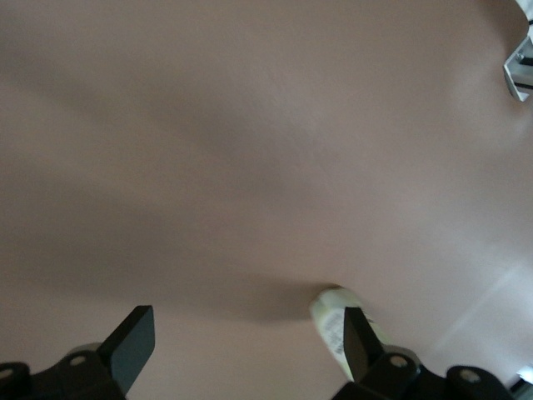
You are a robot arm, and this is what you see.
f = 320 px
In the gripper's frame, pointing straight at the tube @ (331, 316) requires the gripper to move down.
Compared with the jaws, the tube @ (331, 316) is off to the right.
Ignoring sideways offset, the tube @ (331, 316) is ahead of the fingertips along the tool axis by 29.8 cm.
